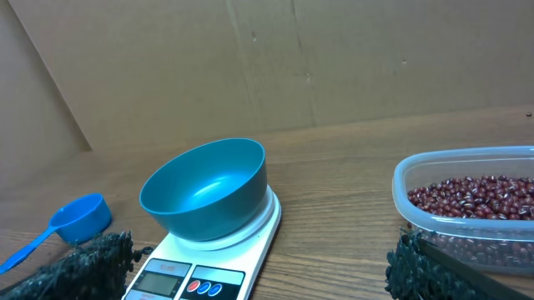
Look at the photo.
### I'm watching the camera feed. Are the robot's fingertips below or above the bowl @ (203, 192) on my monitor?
Below

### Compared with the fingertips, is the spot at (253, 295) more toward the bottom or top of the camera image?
Bottom

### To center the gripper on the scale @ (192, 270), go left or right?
Left

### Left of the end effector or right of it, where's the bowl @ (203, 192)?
Left

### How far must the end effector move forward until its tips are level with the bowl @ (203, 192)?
Approx. 11.0 inches

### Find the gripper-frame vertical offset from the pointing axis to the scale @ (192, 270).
7.4 inches down

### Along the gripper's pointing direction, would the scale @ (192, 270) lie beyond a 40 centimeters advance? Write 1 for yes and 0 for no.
0

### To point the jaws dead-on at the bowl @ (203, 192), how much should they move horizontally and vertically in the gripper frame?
3.8 inches left; 6.5 inches down

